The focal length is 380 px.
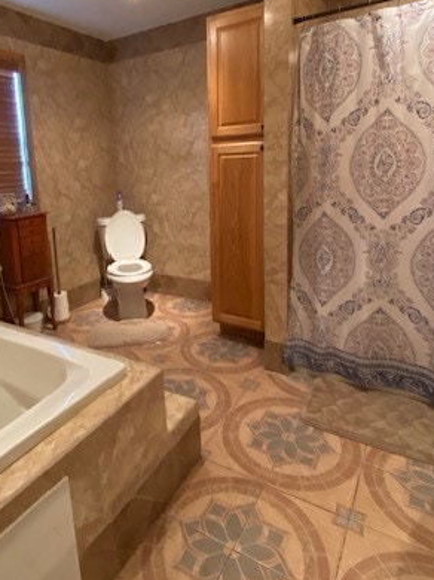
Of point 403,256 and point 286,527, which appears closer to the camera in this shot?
point 286,527

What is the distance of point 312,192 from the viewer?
204 centimetres

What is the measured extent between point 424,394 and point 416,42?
1648mm

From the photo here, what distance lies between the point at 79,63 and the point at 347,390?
3.02 metres

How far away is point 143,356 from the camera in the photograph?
253 centimetres

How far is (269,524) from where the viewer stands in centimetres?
151

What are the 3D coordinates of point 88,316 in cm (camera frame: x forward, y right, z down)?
(313, -107, 20)

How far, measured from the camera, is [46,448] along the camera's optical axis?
104cm

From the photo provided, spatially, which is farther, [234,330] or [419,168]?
[234,330]

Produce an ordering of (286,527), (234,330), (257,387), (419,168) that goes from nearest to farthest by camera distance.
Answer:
(286,527)
(419,168)
(257,387)
(234,330)

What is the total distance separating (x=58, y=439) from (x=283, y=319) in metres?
1.48

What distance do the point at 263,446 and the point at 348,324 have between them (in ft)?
2.53

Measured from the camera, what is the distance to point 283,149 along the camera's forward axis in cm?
197

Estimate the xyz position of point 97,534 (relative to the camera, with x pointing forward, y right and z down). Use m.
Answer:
(1.18, -0.35, 0.68)

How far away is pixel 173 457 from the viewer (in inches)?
60.6

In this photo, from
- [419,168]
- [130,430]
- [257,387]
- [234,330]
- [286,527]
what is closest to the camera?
[130,430]

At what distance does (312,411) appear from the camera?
6.76ft

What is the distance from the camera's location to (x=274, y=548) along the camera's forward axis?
1.44 metres

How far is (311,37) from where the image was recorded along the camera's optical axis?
5.96 feet

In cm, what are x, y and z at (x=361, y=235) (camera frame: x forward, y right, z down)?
(201, 71, -29)

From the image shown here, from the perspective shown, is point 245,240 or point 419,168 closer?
point 419,168

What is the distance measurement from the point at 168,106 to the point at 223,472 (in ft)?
8.54

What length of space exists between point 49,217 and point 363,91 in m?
2.31
